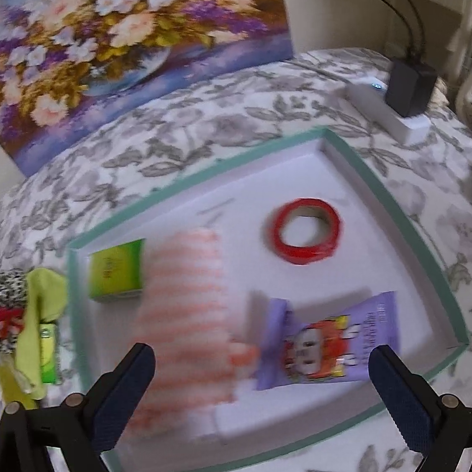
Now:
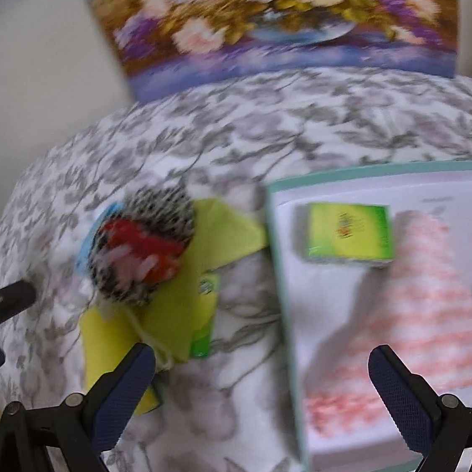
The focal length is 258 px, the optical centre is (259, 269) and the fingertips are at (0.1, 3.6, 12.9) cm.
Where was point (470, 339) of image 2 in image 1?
[205, 355]
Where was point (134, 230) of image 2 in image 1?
out of view
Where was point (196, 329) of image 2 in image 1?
[43, 364]
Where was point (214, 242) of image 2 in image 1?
[45, 300]
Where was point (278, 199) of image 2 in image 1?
[82, 254]
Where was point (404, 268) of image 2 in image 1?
[145, 293]
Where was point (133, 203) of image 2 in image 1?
out of view
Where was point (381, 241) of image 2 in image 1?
[132, 273]
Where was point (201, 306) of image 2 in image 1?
[43, 347]
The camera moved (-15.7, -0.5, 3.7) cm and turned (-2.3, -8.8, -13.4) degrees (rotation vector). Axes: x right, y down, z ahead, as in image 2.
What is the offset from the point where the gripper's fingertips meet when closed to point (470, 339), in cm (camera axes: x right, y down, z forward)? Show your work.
In image 1: (205, 355)
Lens distortion: too large to triangulate
Estimated depth ≈ 12.1 cm
Right of the camera ≈ 13.8 cm
Down from the camera ≈ 4.6 cm
Offset = (right, down, depth) − fingertips = (13.8, 4.6, 12.1) − (0.1, 3.6, 12.9) = (13.7, 1.0, -0.8) cm
Between the fingers? no
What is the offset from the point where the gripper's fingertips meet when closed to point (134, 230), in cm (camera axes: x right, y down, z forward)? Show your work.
In image 1: out of view, so can't triangulate
Estimated depth ≈ 13.4 cm
Right of the camera ≈ -7.2 cm
Down from the camera ≈ -2.3 cm
Offset = (right, down, depth) − fingertips = (-7.2, -2.3, 13.4) − (0.1, 3.6, 12.9) = (-7.3, -5.9, 0.5) cm
Between the fingers? no
